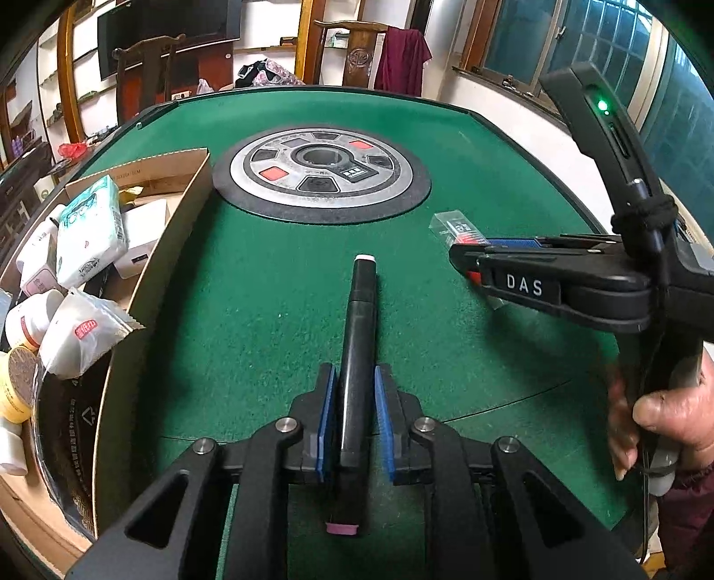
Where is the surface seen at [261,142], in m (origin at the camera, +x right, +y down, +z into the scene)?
(-0.113, -0.188, 0.274)

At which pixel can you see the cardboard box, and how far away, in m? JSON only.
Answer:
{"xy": [179, 214], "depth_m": 0.141}

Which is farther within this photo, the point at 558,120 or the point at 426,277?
the point at 558,120

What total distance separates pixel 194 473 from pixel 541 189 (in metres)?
0.487

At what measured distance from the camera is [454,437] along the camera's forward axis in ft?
0.229

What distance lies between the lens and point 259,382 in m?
0.123

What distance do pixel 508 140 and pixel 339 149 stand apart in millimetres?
433

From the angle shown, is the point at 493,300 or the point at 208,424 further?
the point at 493,300

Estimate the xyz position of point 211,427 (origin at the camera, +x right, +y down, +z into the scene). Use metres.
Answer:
(-0.068, 0.059, 0.105)

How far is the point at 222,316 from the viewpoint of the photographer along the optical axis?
14.1 centimetres

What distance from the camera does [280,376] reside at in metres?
0.127

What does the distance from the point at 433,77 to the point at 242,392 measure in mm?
2147

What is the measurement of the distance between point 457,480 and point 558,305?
0.235 ft

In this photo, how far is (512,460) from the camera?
0.055 meters

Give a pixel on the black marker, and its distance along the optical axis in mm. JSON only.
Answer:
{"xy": [357, 357], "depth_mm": 122}

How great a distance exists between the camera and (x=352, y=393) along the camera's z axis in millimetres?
110

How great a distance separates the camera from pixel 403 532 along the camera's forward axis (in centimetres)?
8.8

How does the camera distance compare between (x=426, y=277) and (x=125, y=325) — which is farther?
(x=426, y=277)

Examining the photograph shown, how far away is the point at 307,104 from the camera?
39.6cm
